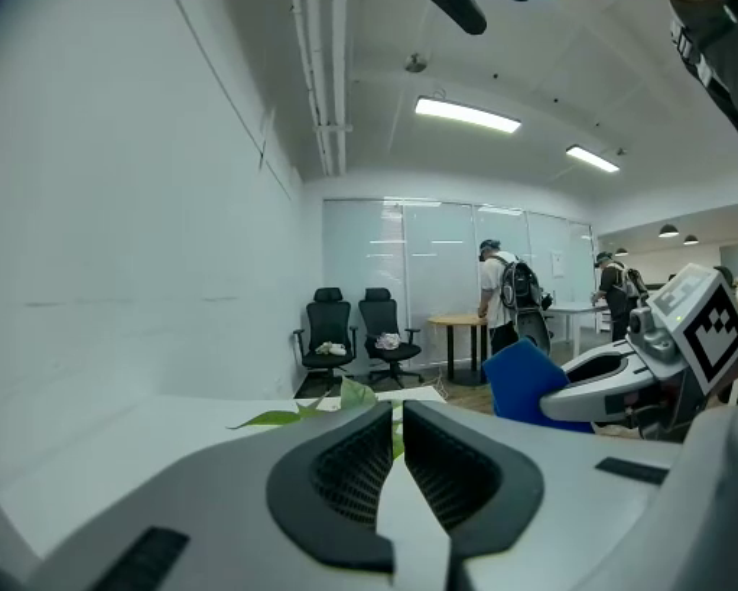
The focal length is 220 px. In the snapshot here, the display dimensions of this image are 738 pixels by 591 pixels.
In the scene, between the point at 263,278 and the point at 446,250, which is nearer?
the point at 263,278

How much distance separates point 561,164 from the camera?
2.701 m

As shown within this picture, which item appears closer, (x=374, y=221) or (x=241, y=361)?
(x=241, y=361)

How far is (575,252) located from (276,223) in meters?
4.801

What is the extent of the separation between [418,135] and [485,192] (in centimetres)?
132.5

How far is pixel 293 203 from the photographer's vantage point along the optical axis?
229.3 cm

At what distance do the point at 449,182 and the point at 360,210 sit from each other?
4.494ft

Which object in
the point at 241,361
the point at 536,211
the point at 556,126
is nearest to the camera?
the point at 241,361

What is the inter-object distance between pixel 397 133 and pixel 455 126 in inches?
32.25

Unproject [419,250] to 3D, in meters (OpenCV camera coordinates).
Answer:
(0.657, -0.594, 2.773)

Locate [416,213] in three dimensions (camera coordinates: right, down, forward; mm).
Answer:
(623, -1113, 2774)

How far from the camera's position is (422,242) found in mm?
2776

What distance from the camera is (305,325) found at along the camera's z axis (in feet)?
8.397

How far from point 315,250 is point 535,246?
336.8cm

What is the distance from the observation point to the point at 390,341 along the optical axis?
7.792 ft

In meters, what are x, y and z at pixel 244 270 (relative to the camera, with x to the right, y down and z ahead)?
(-0.768, -0.152, 1.274)

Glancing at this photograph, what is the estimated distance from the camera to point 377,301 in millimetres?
2619

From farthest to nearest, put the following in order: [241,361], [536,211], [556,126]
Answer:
[536,211]
[556,126]
[241,361]

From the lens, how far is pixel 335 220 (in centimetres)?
270.5

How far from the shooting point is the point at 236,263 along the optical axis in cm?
117.2

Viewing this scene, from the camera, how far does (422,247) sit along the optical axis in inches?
109.27

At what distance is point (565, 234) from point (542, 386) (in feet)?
15.050

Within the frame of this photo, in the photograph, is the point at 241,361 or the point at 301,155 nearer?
the point at 241,361
